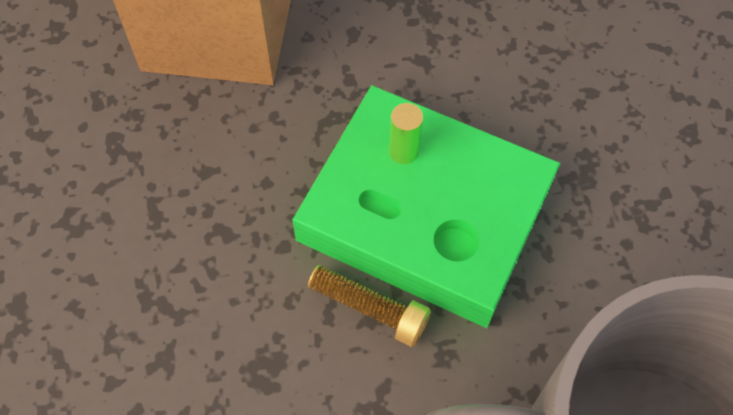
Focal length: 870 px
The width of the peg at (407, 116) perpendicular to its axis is 0.4 in.
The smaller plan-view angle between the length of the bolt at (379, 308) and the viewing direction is 64 deg.
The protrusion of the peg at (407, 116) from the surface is 0.8 in.
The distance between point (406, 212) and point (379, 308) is 1.2 in.
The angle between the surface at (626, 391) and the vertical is 90 deg.
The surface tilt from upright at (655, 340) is 1 deg.
